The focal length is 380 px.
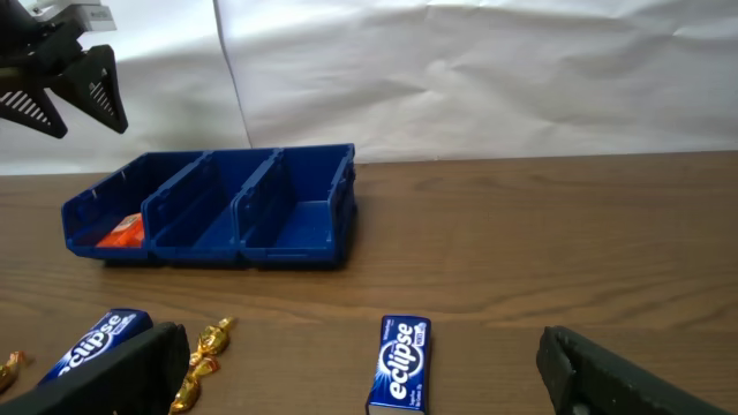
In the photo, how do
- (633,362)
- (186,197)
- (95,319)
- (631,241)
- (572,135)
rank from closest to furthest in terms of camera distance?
(633,362) → (95,319) → (631,241) → (186,197) → (572,135)

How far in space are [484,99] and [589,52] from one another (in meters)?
0.145

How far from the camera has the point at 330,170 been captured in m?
0.497

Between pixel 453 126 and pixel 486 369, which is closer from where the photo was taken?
pixel 486 369

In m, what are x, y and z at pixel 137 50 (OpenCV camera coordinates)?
(-0.350, -0.246, 0.572)

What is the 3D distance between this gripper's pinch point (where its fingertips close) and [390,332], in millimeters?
196

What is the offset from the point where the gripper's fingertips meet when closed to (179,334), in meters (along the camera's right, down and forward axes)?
(-0.044, -0.002, -0.013)

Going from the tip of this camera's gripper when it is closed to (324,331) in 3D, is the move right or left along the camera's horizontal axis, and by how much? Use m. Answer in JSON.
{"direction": "left", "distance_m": 0.036}

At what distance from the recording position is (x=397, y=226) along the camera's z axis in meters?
0.457

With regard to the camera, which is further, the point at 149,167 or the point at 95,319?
the point at 149,167

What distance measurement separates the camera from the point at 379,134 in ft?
1.963

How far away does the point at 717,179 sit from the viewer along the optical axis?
19.16 inches

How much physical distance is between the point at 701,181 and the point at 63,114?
98.0 centimetres

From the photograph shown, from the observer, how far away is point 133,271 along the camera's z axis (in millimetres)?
422

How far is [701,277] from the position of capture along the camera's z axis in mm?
339

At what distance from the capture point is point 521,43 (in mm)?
509

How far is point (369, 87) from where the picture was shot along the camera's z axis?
0.560 m

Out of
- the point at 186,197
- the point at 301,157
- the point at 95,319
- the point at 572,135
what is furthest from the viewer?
the point at 572,135

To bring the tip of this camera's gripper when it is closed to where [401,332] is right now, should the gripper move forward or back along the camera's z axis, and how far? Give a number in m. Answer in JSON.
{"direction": "forward", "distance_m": 0.184}

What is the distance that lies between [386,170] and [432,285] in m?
0.273

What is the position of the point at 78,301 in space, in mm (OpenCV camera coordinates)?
(-296, 93, 386)

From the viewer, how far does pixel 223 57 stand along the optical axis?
55.9cm

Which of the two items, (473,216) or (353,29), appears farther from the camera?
(353,29)

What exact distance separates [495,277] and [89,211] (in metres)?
0.447

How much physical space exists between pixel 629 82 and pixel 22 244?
0.849 m

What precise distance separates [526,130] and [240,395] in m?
0.515

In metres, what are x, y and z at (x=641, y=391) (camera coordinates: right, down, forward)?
(0.046, 0.030, 0.062)
